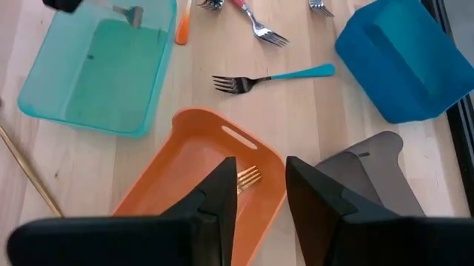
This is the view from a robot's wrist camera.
Cam view up-or-down from the tool axis for the gold fork at <249, 176>	Down
the gold utensil at <38, 185> L/R of the jaws	Left
the silver fork at <265, 34> left/right of gripper	Right
the orange bin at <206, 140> left/right from fingers	51 mm to the left
the silver fork at <265, 34> distance along gripper axis	315 mm
tool tip to the gold fork at <249, 176> along axis	180 mm
